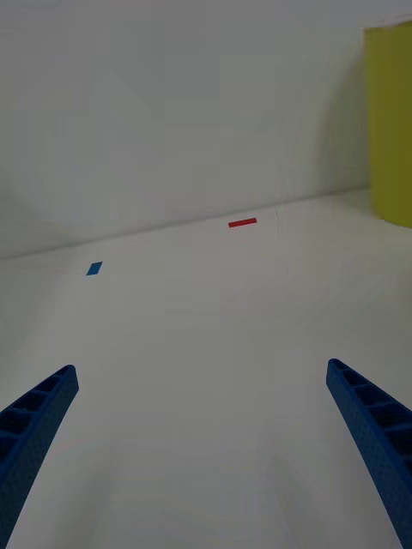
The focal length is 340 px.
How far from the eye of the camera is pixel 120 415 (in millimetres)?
293

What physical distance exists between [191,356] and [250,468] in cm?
12.2

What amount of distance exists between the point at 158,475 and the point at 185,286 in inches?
9.35

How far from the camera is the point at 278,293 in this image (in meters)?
0.384

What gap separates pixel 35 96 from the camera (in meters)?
0.473

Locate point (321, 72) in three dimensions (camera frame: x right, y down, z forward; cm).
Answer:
(16.1, -28.1, 46.1)

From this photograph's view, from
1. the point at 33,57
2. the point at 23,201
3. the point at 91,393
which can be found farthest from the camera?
the point at 23,201

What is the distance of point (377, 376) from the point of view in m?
0.267

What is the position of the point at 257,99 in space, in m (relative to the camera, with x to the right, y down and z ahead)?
(0.075, -0.253, 0.479)

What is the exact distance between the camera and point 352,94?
477 mm

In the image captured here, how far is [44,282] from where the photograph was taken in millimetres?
541

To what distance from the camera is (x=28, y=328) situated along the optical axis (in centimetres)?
43.9

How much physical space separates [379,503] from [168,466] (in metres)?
0.139

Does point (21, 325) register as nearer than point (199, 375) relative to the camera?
No

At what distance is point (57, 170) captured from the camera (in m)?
0.538

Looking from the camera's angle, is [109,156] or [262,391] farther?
[109,156]

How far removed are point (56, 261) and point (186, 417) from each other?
1.423 ft
